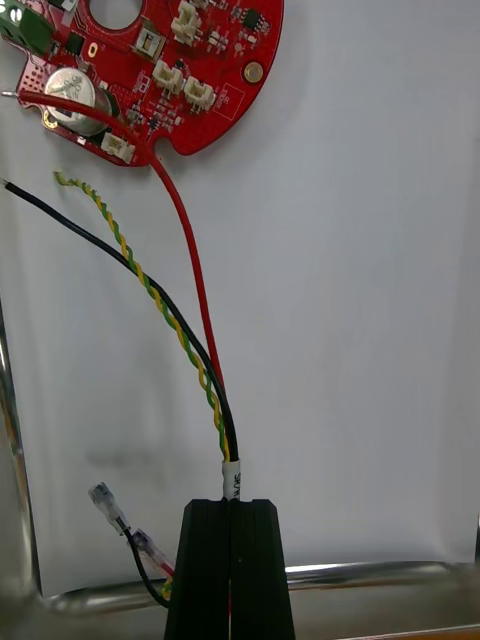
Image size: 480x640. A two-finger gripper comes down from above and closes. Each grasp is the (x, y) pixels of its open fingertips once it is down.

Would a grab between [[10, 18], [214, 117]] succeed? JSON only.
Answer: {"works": false, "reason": "slips"}

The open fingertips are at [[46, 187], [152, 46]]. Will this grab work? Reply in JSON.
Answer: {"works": true}

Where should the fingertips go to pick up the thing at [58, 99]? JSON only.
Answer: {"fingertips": [[48, 182], [142, 44]]}

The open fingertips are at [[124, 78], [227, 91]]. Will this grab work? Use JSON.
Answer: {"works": false, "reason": "slips"}

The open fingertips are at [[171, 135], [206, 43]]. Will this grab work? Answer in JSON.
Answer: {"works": true}

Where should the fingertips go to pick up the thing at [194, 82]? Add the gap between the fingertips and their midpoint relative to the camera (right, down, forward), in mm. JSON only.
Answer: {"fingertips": [[167, 133], [204, 43]], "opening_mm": 29, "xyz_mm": [-15, -73, 124]}

